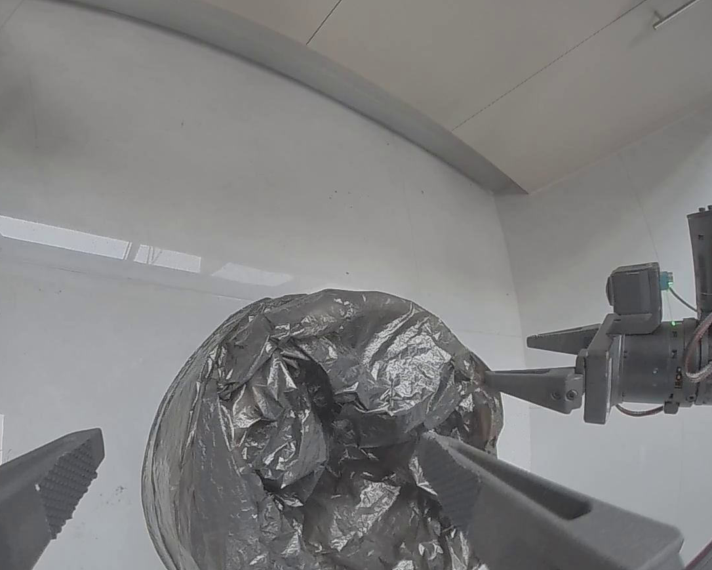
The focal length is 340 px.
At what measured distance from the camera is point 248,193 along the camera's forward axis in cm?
46.4

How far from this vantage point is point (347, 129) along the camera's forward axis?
0.670 meters

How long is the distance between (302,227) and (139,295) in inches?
10.55

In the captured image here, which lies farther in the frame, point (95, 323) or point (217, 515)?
point (95, 323)

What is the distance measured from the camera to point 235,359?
14.4cm

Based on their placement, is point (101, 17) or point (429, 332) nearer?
point (429, 332)

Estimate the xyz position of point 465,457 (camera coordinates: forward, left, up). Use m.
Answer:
(0.090, -0.032, -0.047)

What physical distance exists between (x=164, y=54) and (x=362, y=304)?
54.2 centimetres

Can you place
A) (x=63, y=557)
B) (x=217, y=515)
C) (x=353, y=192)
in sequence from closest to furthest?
1. (x=217, y=515)
2. (x=63, y=557)
3. (x=353, y=192)

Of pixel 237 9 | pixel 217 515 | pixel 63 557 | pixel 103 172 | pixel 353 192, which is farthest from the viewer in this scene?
pixel 353 192

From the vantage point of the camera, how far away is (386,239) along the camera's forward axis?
64.9cm

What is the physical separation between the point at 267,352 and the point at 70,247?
0.307 metres

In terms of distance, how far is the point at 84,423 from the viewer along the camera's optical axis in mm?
255

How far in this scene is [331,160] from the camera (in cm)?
60.7

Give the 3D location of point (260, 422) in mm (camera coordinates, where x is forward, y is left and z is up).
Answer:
(144, 41, -63)

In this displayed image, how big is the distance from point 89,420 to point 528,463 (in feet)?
3.368

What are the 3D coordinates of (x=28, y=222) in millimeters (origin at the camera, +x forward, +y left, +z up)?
(252, 349, 69)

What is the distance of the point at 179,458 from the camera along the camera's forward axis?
0.122m

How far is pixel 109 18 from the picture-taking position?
0.364m

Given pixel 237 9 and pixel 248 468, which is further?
pixel 237 9

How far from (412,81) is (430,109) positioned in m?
0.089

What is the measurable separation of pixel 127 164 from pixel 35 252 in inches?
6.45

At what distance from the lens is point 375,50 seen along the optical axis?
1.695ft
